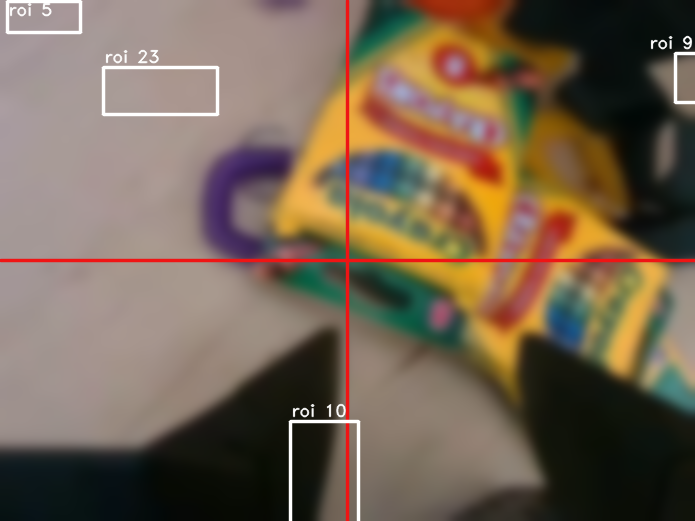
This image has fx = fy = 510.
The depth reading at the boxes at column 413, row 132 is 0.17m.
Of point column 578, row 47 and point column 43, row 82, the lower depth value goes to point column 43, row 82.
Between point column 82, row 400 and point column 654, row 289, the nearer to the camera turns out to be point column 82, row 400.
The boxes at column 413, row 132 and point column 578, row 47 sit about 0.08m from each other.
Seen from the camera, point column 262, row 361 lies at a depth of 0.17m.
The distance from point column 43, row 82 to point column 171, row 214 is 0.06m.
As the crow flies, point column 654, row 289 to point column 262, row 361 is 0.15m.
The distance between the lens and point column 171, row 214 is 0.17m.
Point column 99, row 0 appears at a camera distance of 0.17m.
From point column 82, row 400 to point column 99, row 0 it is 0.13m.
